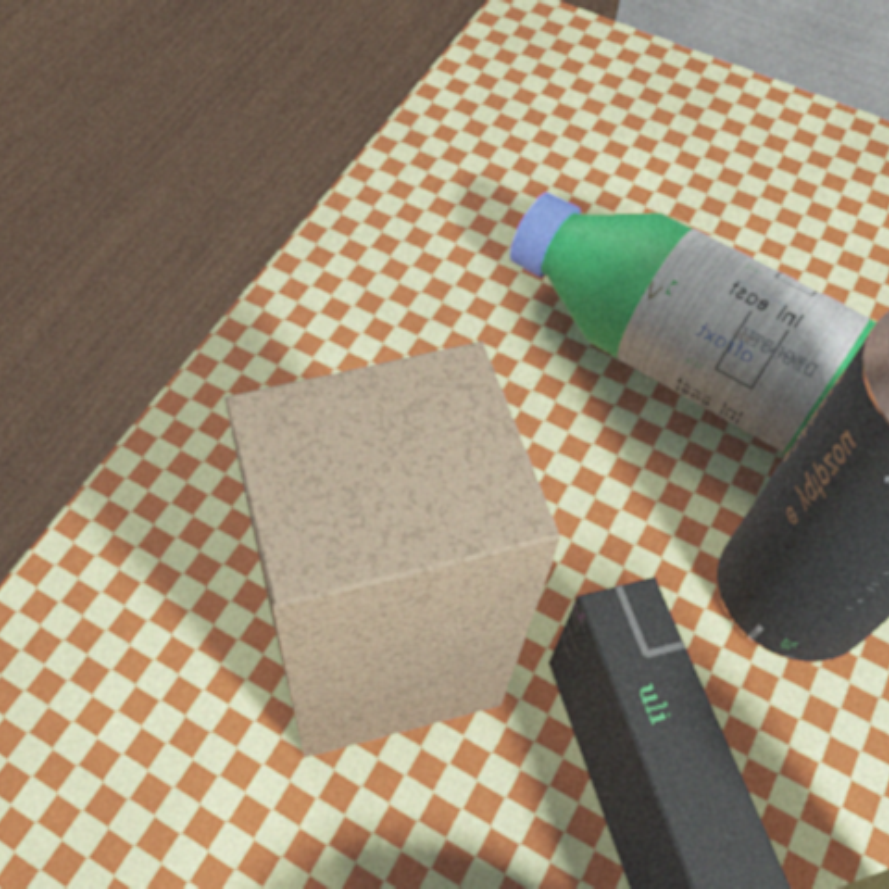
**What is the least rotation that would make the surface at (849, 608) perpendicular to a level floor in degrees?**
0

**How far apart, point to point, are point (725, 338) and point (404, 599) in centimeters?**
18.0

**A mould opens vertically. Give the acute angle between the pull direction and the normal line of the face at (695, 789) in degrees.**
0

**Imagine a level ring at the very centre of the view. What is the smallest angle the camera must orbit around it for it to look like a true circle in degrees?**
31

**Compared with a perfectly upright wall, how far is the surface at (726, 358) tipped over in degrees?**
33

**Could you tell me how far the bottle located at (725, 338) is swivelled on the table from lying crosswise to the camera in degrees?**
35

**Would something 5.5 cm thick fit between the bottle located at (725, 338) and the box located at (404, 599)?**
Yes

